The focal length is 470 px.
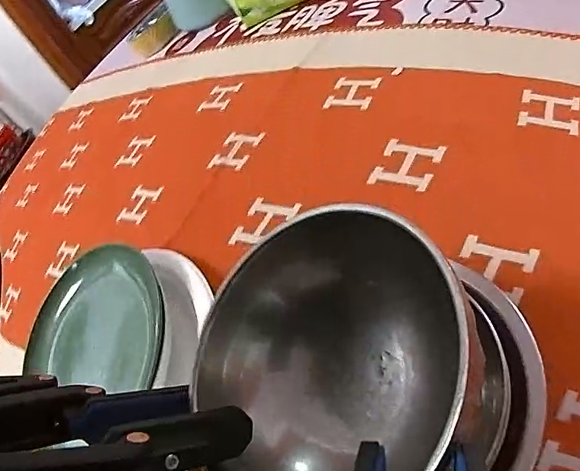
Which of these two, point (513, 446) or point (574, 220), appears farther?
point (574, 220)

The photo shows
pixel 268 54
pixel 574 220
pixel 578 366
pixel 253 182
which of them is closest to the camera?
pixel 578 366

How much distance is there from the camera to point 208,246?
14.62 inches

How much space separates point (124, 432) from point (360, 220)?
10.6cm

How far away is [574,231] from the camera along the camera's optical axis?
24.0cm

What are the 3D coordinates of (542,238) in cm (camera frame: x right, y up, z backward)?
(14.7, 0.2, -24.7)

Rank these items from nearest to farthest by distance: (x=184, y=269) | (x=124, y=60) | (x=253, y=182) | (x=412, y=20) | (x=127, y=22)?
(x=184, y=269)
(x=253, y=182)
(x=412, y=20)
(x=124, y=60)
(x=127, y=22)

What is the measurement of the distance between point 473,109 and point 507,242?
0.130 metres

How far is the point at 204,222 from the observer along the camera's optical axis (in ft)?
1.283

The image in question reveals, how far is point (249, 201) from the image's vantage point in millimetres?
379

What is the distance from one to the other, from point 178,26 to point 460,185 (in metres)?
0.601

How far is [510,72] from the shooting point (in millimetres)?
344

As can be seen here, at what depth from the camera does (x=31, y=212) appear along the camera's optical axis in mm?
614

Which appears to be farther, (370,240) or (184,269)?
(184,269)

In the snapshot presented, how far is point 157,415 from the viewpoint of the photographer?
0.533 ft

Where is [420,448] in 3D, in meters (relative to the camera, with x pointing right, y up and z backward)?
(0.039, -0.066, -0.130)

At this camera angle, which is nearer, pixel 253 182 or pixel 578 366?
pixel 578 366

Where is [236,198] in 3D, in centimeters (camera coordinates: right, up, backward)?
(-4.6, 3.1, -38.9)

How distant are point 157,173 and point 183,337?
222mm

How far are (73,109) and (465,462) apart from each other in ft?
2.856

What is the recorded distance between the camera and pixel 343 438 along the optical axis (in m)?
0.156

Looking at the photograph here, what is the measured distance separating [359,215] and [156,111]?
18.93 inches

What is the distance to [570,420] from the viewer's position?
183 mm
